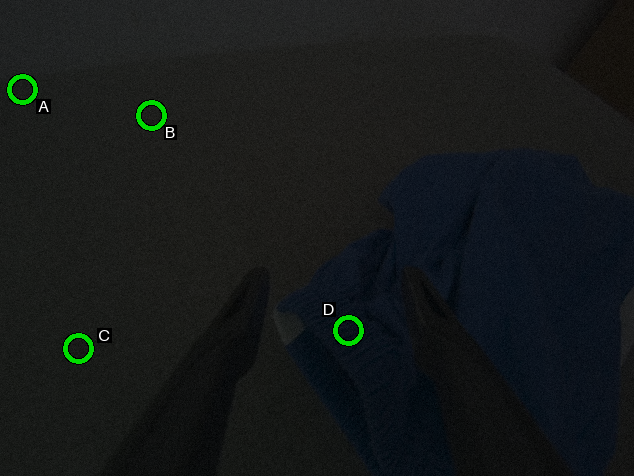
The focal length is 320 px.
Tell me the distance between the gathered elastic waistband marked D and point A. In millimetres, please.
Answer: Roughly 327mm.
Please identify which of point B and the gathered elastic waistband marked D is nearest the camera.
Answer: The gathered elastic waistband marked D.
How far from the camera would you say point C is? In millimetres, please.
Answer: Roughly 149mm.
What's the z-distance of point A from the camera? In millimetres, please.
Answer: Roughly 272mm.
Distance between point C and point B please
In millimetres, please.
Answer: Roughly 177mm.
